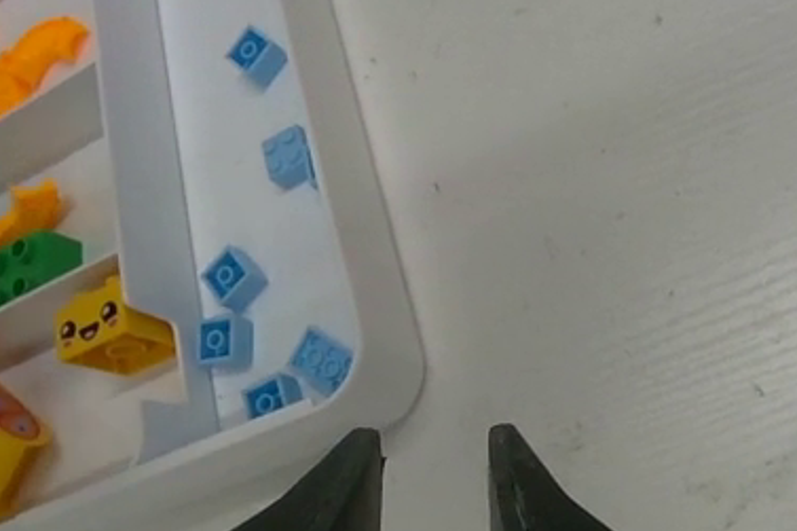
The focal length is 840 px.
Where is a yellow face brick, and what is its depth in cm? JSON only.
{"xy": [104, 335], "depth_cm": 27.3}
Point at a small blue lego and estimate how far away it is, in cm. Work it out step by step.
Location: (258, 56)
Opposite edges: (237, 41), (278, 74)
Span in the image = sqrt((278 - 237)^2 + (74 - 41)^2) = 53 px
True span ≈ 2.0 cm
Distance = focal length * true span / span in the image = 840 * 2.0 / 53 = 31.7 cm
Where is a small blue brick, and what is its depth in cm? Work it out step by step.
Location: (269, 392)
Opposite edges: (247, 405), (299, 383)
Span in the image = sqrt((299 - 247)^2 + (405 - 383)^2) = 56 px
True span ≈ 1.9 cm
Distance = focal length * true span / span in the image = 840 * 1.9 / 56 = 28.5 cm
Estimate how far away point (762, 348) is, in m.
0.226
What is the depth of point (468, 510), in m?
0.249
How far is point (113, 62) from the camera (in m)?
0.305
